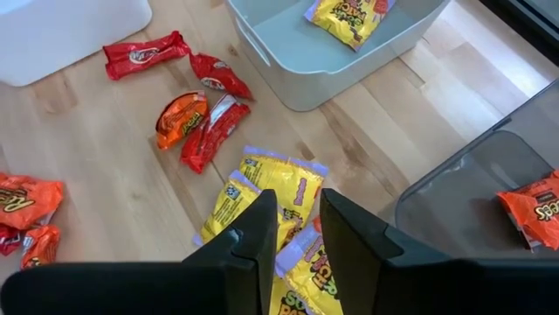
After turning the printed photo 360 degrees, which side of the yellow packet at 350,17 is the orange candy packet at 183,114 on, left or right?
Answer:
left
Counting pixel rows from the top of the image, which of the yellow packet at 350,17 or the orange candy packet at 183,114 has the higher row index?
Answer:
the orange candy packet
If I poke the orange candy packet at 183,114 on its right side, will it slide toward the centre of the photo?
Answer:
no
